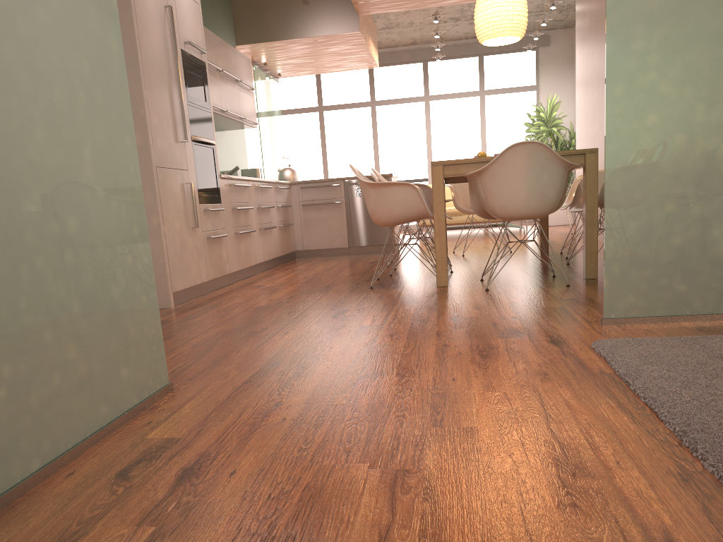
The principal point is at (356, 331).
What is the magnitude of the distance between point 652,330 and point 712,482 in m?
1.40

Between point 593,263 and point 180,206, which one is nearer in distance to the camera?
point 593,263

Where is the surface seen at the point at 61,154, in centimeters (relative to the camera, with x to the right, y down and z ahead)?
(-75, -45, 157)

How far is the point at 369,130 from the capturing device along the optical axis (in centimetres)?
1198

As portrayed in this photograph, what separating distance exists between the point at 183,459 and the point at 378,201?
3.02 meters

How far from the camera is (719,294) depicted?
2555mm

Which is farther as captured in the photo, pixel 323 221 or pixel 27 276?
pixel 323 221

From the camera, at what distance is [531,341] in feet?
8.00

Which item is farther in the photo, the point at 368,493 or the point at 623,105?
the point at 623,105

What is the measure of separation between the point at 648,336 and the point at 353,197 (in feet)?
17.1

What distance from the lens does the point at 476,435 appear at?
1526 mm

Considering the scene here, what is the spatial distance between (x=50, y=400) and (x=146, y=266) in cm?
63

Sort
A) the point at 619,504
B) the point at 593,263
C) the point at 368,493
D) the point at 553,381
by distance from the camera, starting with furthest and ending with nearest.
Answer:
the point at 593,263 > the point at 553,381 > the point at 368,493 > the point at 619,504

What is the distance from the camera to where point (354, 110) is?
11.9 metres

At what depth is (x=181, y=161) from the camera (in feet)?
14.2

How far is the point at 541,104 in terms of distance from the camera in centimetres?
1094

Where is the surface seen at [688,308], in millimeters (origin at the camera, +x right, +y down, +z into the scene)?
(1372, -94, 2583)

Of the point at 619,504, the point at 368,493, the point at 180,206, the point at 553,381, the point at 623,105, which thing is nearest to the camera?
the point at 619,504

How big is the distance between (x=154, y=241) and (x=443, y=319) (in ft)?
6.71

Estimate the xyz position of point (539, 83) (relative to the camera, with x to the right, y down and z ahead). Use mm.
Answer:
(3346, -4534, 11394)

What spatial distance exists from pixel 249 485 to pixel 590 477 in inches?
27.8

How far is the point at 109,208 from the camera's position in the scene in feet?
5.86

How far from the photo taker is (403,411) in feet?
5.69
